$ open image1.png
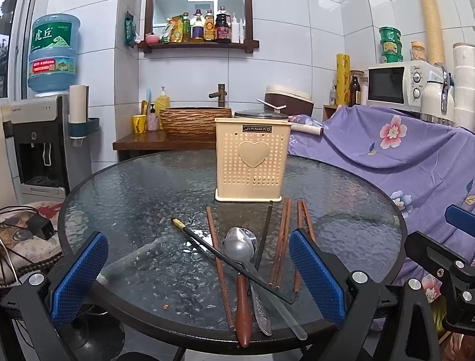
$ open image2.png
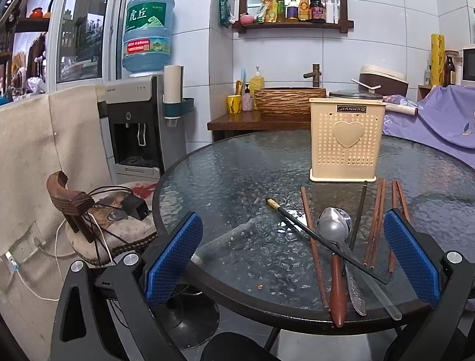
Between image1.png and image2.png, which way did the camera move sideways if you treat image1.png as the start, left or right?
left
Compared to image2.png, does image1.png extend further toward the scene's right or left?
right
